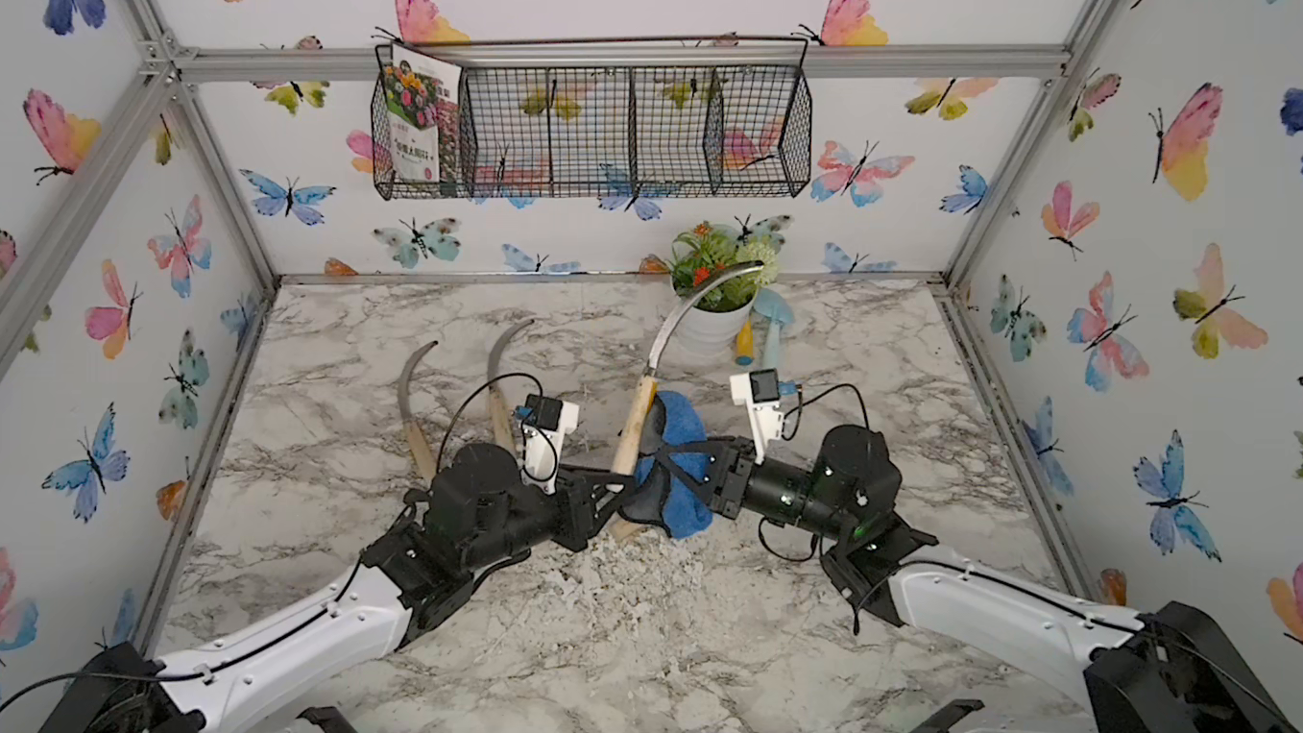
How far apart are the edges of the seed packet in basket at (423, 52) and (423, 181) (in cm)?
15.5
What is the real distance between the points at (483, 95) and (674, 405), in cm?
50.2
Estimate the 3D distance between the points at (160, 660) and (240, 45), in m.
0.792
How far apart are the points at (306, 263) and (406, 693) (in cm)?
73.8
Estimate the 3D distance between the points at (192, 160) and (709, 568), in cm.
90.8
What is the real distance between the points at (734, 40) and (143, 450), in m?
0.929
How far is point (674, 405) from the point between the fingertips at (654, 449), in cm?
5.0
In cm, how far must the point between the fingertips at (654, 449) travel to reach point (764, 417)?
11.9
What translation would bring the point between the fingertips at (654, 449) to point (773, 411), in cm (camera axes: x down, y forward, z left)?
-4.3, -4.2, -11.4
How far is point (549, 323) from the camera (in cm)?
116.8
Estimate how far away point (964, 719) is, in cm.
65.8
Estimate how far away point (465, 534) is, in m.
0.614
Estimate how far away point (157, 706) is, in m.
0.443
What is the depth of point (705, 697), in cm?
82.0
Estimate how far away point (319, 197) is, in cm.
114.3
